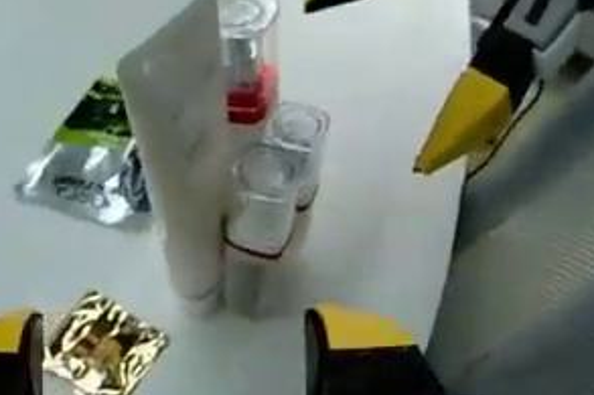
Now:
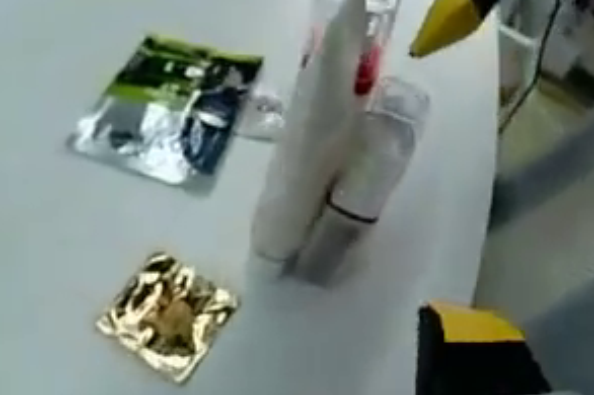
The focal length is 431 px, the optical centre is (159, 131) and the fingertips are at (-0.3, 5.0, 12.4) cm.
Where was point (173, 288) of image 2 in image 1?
[104, 326]
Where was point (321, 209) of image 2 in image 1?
[222, 247]
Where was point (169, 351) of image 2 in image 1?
[98, 387]
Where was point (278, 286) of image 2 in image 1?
[207, 322]
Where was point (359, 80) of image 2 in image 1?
[242, 110]
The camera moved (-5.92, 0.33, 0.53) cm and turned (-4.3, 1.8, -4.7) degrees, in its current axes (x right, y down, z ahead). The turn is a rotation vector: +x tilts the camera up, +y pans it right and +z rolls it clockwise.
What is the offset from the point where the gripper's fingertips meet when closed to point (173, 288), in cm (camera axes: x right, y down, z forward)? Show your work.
In image 1: (104, 326)
Lens distortion: too large to triangulate
Depth by eye ≈ 24.7 cm
Right of the camera ≈ 0.8 cm
Down from the camera ≈ 9.4 cm
From the fingertips = (right, down, depth) − fingertips = (0.8, 9.4, 24.7) − (-0.3, 5.0, 12.4) = (1.1, 4.4, 12.3) cm
Is that point where the fingertips would close? no
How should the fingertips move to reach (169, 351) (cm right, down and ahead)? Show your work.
In image 1: (98, 387)
Lens distortion: too large to triangulate
Depth by eye ≈ 22.0 cm
Right of the camera ≈ 0.5 cm
Down from the camera ≈ 12.3 cm
From the fingertips = (right, down, depth) − fingertips = (0.5, 12.3, 22.0) − (-0.3, 5.0, 12.4) = (0.8, 7.3, 9.6) cm
Is that point where the fingertips would close? no
